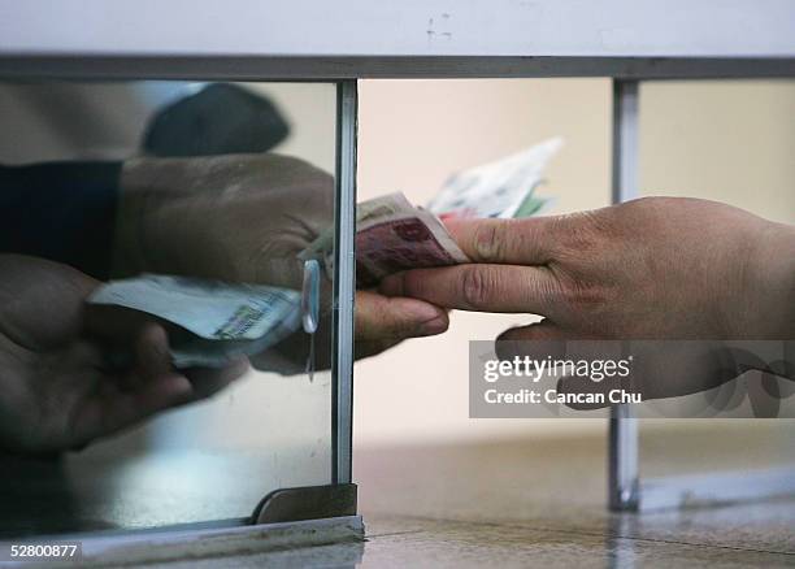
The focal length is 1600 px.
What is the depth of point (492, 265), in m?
0.70
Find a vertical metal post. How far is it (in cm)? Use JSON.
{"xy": [624, 192], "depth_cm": 82.8}
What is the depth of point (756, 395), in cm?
71.1
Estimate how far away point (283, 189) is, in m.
0.66
